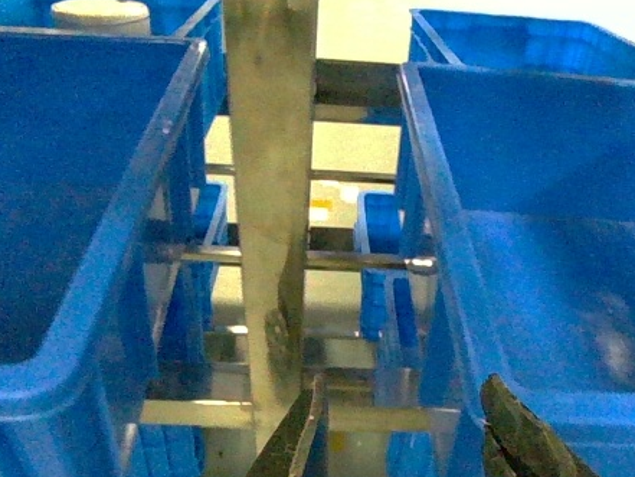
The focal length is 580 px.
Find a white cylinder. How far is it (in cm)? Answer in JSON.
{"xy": [89, 15], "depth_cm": 84.6}
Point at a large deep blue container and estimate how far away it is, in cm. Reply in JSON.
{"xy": [618, 260], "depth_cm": 64.9}
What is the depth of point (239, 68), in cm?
24.4
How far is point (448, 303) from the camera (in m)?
0.304
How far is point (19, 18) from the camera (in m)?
0.897
